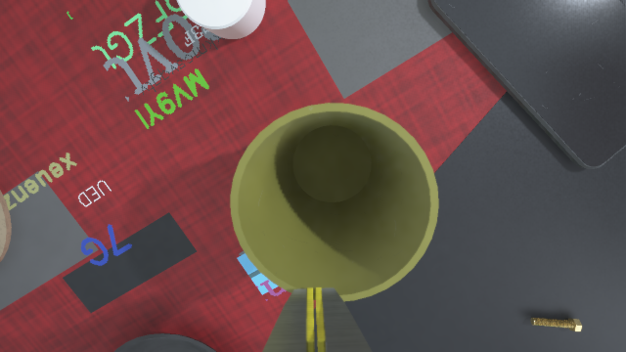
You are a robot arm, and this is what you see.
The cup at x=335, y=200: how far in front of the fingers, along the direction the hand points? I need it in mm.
91

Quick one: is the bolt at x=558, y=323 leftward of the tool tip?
no

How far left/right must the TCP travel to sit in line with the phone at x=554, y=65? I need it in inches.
right 5.5

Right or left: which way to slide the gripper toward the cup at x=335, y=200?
right

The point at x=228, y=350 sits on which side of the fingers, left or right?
left

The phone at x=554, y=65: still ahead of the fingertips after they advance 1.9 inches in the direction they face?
yes

